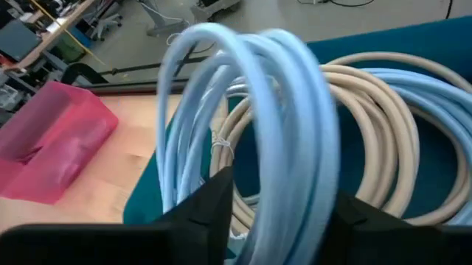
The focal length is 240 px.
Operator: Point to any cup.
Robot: I don't see any cup in this image.
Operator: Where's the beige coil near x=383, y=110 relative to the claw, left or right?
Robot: Right
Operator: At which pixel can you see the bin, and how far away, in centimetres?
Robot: x=413, y=44, 17.0 centimeters
